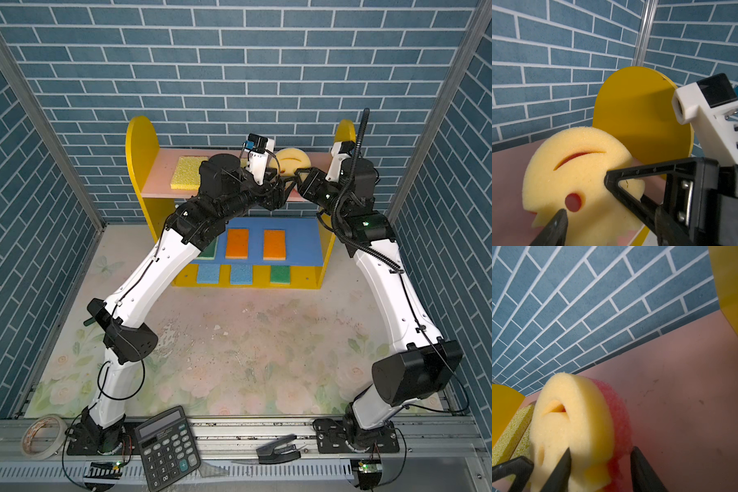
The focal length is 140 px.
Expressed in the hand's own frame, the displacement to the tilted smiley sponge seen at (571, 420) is 1.7 cm left, 2.8 cm up and 0.0 cm forward.
